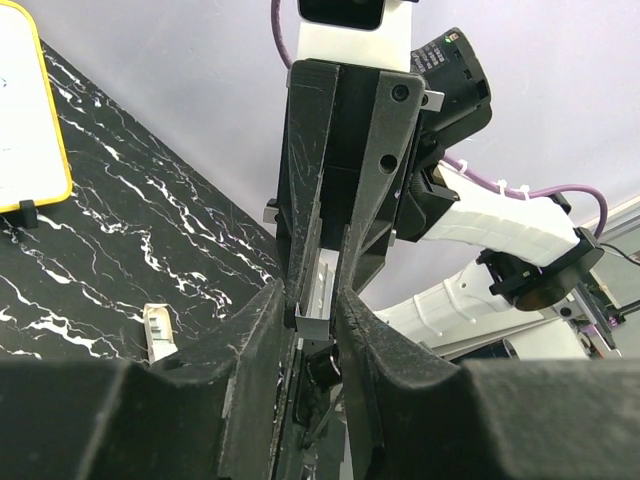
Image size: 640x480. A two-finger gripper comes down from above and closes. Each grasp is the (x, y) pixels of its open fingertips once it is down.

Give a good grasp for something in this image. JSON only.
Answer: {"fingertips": [[136, 331], [174, 332]]}

